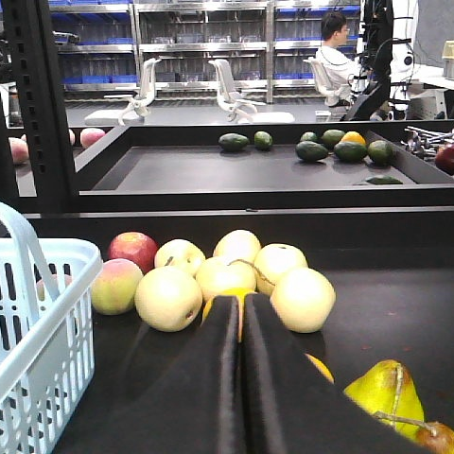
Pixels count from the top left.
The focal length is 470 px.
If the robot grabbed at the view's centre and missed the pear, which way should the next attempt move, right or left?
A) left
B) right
B
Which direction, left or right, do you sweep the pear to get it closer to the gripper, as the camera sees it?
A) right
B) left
B
